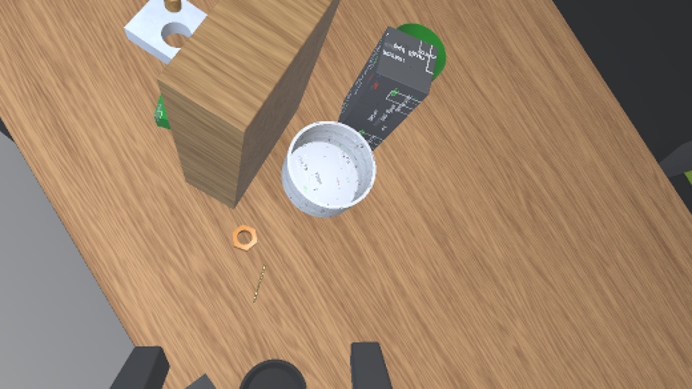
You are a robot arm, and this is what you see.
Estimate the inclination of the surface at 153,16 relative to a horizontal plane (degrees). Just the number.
0
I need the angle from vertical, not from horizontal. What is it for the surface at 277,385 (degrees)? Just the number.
90
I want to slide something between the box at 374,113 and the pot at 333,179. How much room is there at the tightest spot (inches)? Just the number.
0.4
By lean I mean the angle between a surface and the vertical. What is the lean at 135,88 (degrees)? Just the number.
90
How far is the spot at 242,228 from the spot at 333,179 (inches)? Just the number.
6.4
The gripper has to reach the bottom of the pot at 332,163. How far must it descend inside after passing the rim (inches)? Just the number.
2.3
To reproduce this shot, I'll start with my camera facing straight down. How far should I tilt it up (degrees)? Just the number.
25
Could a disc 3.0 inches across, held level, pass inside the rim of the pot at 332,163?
Yes.
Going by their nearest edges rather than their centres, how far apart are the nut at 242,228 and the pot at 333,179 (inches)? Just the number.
2.8
